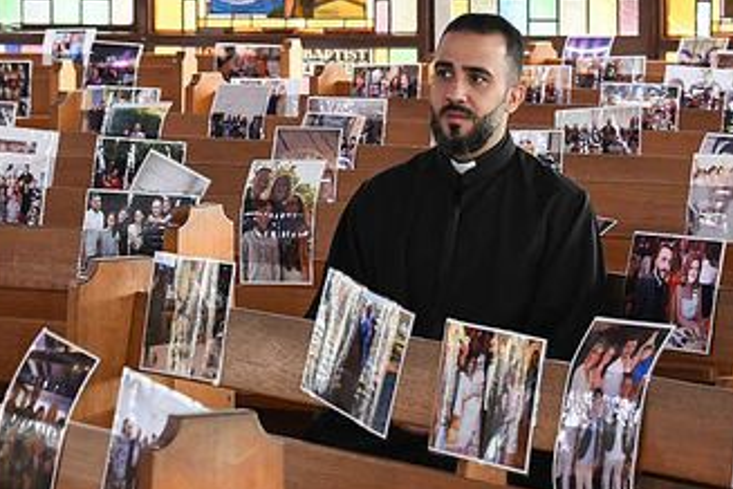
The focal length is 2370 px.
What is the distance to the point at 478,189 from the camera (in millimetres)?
4838

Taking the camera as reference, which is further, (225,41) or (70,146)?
(225,41)

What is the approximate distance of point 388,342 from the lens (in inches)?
161

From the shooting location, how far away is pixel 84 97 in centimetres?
892

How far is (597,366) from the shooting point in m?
3.61

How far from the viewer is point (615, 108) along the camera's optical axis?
7690 mm

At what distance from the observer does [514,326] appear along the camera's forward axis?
477 centimetres

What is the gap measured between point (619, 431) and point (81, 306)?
1.20m

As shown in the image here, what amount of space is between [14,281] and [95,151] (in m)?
1.51

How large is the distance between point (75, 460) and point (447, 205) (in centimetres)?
169

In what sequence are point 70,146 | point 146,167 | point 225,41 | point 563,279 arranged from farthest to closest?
point 225,41
point 70,146
point 146,167
point 563,279

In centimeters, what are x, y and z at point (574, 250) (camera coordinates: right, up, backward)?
(42, -1, -473)

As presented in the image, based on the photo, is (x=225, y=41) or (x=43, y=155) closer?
(x=43, y=155)

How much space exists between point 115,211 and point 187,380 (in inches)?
45.5

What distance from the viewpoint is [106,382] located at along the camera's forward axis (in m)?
4.33

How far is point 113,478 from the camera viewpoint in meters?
3.00

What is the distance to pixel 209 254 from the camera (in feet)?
16.3

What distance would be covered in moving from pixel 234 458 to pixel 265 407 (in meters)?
3.06

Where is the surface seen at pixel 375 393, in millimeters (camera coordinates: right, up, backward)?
(16, -257, -4111)

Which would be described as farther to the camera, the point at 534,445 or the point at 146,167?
the point at 146,167

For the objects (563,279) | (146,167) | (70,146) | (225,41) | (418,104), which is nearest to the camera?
(563,279)

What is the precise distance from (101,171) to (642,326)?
10.9 feet

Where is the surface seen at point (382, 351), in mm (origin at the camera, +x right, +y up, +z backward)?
(27, -183, -4092)
